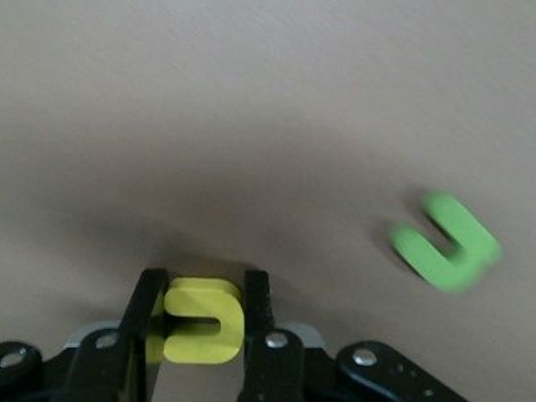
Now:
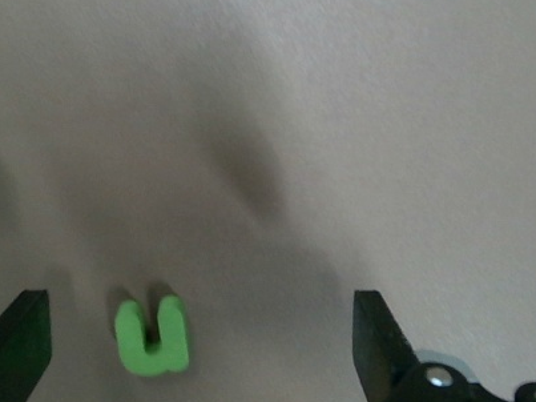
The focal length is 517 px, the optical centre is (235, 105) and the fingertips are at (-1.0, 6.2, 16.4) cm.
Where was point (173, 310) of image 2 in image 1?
[451, 207]
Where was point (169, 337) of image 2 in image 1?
[465, 232]
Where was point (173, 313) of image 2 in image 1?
[453, 210]
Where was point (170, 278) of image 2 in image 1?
[419, 178]
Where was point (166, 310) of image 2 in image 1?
[444, 212]
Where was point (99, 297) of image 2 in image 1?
[362, 242]
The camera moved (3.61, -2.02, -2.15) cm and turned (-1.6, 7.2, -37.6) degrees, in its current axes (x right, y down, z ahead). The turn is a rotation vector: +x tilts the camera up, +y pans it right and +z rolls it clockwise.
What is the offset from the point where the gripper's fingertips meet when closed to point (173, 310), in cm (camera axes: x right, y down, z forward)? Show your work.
Match in image 1: (451, 207)
Lens distortion: small
Without the rotation = (451, 207) rotated by (1.6, -7.2, 37.6) degrees = (285, 276)
Parallax in x = 285 - 173 = 112 px
Pixels from centre = 285 - 235 = 50 px
Depth = (focal length * move right - pixels from centre * move ahead) / parallax = (517 * 3.61 - 50 * (-2.15)) / 112 = (1866.37 - (-107.5)) / 112 = 1973.87 / 112 = 17.6 cm
Right of the camera = (x - centre x) * depth / focal length = (173 - 235) * 17.6 / 517 = -2.1 cm
Down from the camera = (y - centre y) * depth / focal length = (310 - 105) * 17.6 / 517 = 7.0 cm
From the fingertips = (right, down, depth) - fingertips = (-2.1, 7.0, 17.6) - (-1.0, 6.2, 16.4) = (-1.1, 0.8, 1.2) cm
Between the fingers? maybe
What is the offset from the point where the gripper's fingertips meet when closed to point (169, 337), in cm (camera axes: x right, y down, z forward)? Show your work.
Match in image 1: (465, 232)
Lens distortion: small
Without the rotation = (465, 232) rotated by (1.6, -7.2, 37.6) degrees = (280, 302)
Parallax in x = 280 - 169 = 111 px
Pixels from centre = 280 - 235 = 45 px
Depth = (focal length * move right - pixels from centre * move ahead) / parallax = (517 * 3.61 - 45 * (-2.15)) / 111 = (1866.37 - (-96.75)) / 111 = 1963.12 / 111 = 17.7 cm
Right of the camera = (x - centre x) * depth / focal length = (169 - 235) * 17.7 / 517 = -2.3 cm
Down from the camera = (y - centre y) * depth / focal length = (337 - 105) * 17.7 / 517 = 7.9 cm
From the fingertips = (right, down, depth) - fingertips = (-2.3, 7.9, 17.7) - (-1.0, 6.2, 16.4) = (-1.3, 1.7, 1.3) cm
Between the fingers? no
